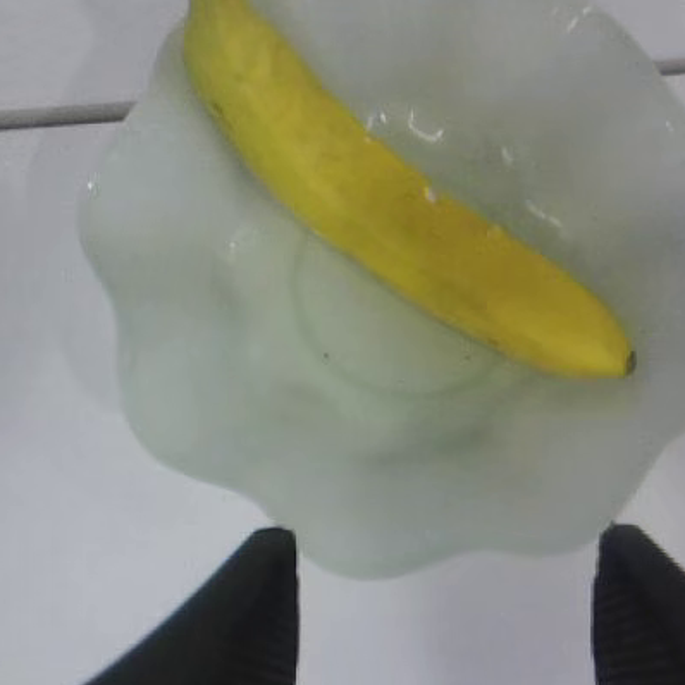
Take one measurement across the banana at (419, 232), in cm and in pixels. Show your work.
Actual size ≈ 17.3 cm
Endpoints: (186, 24), (580, 376)
Size in pixels = √((580 - 186)² + (376 - 24)²) = 528 px
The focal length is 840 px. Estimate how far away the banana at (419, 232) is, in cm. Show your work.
Distance = focal length · actual size / size in pixels = 840 · 17.3 / 528 = 27.5 cm
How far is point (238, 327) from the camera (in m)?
0.310
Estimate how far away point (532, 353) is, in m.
0.302
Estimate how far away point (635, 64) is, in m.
0.304
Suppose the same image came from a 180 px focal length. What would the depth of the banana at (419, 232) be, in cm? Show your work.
Distance = focal length · actual size / size in pixels = 180 · 17.3 / 528 = 5.9 cm
